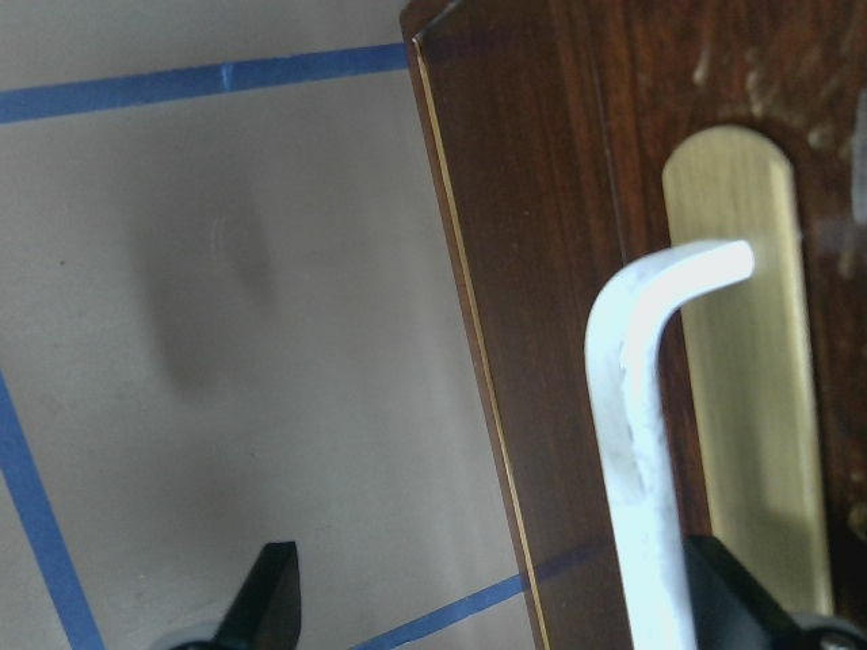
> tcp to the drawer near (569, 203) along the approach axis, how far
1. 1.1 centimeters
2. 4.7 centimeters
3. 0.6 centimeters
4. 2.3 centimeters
4
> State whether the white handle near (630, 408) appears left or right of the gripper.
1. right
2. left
1
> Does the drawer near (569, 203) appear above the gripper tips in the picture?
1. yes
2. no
1
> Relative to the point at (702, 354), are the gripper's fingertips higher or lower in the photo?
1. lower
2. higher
1
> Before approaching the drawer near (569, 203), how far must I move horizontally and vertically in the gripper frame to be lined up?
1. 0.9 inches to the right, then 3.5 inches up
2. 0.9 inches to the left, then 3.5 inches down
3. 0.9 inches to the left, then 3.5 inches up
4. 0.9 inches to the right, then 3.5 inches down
1
